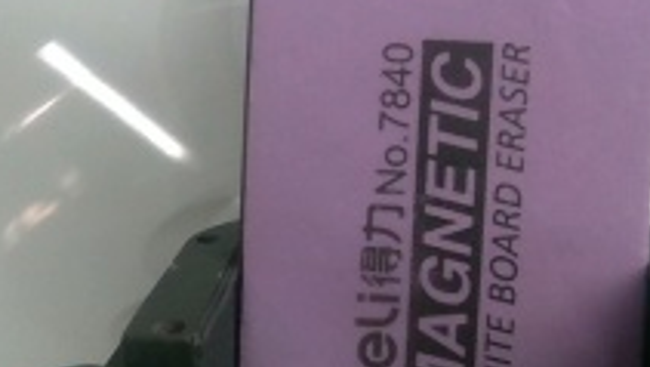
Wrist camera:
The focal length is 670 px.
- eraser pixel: (454, 171)
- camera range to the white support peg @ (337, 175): No white support peg visible
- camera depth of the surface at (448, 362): 0.083m
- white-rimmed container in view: 0
